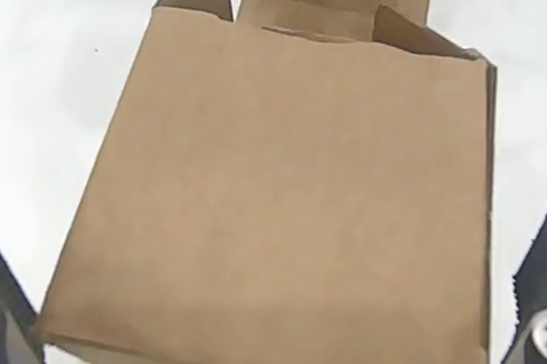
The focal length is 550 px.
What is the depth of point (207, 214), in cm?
10.4
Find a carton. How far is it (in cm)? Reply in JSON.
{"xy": [308, 125], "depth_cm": 11.3}
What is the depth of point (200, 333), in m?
0.096
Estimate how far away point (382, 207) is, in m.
0.106
